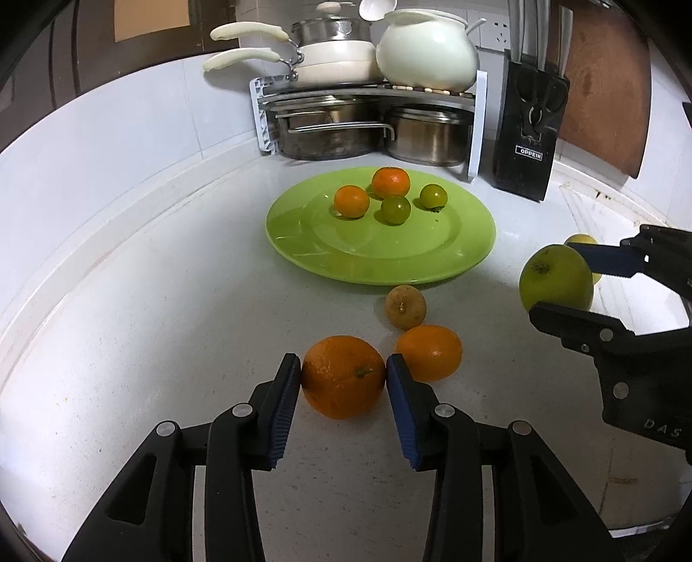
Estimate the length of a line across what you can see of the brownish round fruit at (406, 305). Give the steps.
Actual size ≈ 2.6 cm
Opposite edges: (386, 315), (424, 298)
Apparent size = √((424 - 386)² + (315 - 298)²) = 42 px
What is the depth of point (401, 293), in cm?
15.7
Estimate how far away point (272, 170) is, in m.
0.41
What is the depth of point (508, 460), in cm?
5.3
